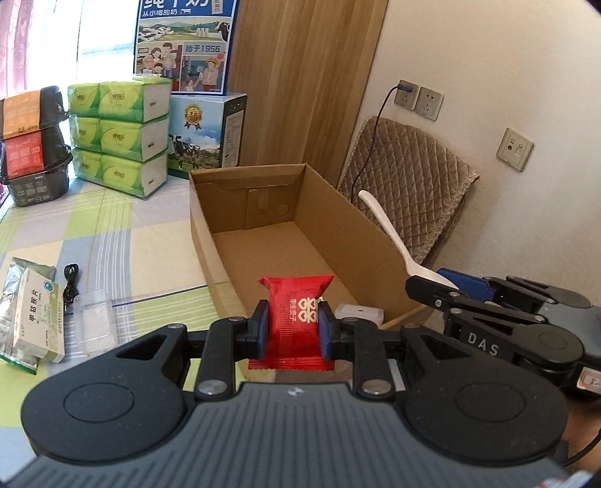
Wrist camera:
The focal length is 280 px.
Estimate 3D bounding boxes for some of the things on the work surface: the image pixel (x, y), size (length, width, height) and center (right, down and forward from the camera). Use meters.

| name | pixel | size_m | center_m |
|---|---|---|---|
| black coiled cable | [71, 271] | [0.081, 0.029, 0.016] | [-0.351, 0.066, 0.321] |

